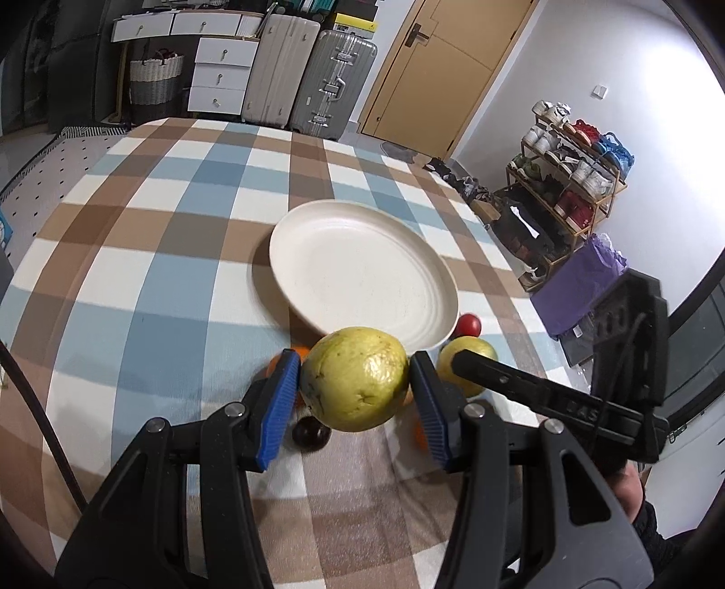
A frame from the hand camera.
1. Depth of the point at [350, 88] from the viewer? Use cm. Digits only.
133.9
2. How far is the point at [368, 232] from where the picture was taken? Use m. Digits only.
0.330
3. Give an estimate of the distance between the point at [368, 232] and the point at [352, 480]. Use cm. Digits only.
26.2
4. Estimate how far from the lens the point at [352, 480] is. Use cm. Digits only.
15.5
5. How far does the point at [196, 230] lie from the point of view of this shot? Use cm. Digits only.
24.5
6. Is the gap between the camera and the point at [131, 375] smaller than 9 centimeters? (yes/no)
no
